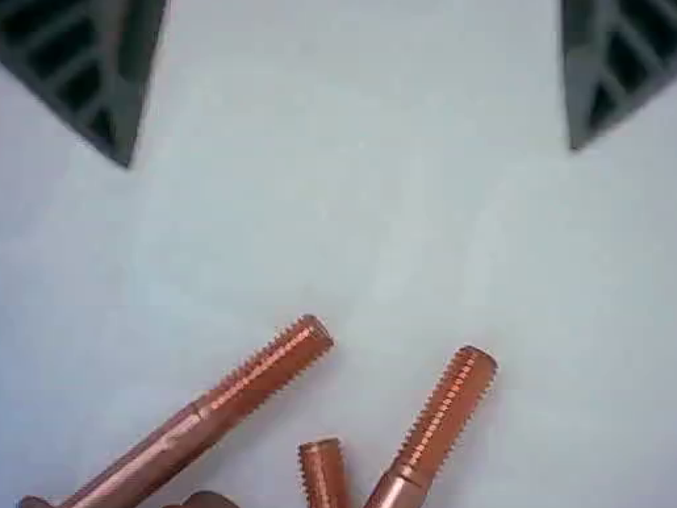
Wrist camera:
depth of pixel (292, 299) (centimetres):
26.1
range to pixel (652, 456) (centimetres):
24.9
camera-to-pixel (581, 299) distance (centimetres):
25.5
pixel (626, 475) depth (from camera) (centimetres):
24.9
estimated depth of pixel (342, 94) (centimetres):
26.7
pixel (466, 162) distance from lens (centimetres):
26.4
